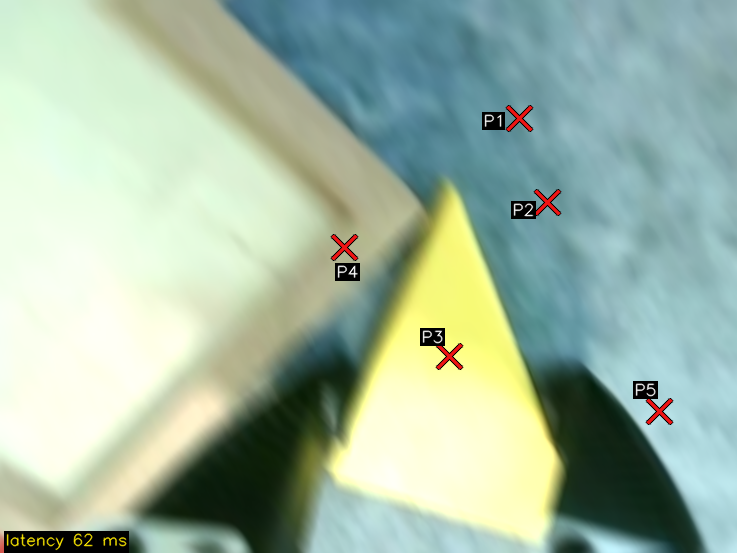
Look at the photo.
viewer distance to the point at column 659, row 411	11.7 centimeters
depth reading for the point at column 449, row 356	10.4 centimeters
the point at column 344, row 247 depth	9.2 centimeters
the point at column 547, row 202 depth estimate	9.9 centimeters
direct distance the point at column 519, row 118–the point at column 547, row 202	1.7 centimeters
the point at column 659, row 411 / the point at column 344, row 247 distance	8.1 centimeters
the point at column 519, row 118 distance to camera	9.4 centimeters
